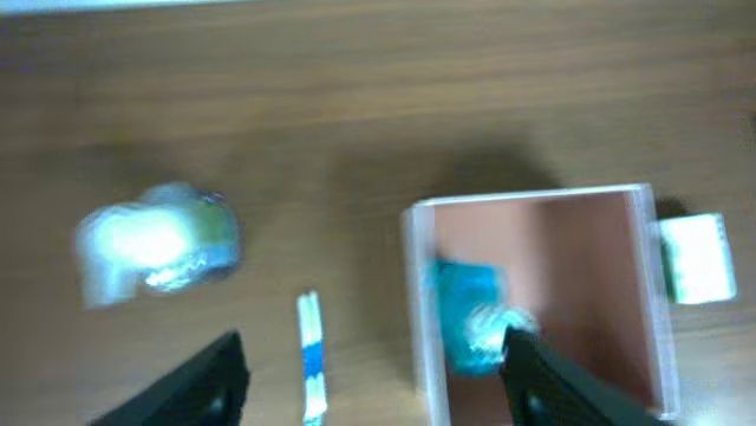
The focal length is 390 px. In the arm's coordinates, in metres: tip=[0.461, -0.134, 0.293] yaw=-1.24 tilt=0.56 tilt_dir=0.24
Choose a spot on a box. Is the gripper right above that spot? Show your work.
Box: pixel (568, 240)
Going straight down, the gripper lands at: (362, 277)
Error right in the image ≈ 0.220 m
Error up in the image ≈ 0.040 m
Image right, in the arm's axes = (cos(yaw), sin(yaw)) = (cos(-1.24), sin(-1.24)) = (0.325, -0.946)
Image up, in the arm's axes = (-sin(yaw), cos(yaw)) = (0.946, 0.325)
Move = error right · image right + error up · image up = 0.220 · (0.325, -0.946) + 0.040 · (0.946, 0.325) = (0.109, -0.195) m
Goal = tip + move = (0.461, -0.134) + (0.109, -0.195) = (0.570, -0.329) m
Length of the move = √(0.109² + (-0.195)²) = 0.223 m
Lined up (within 0.02 m)? 0.223 ≥ 0.02, so no
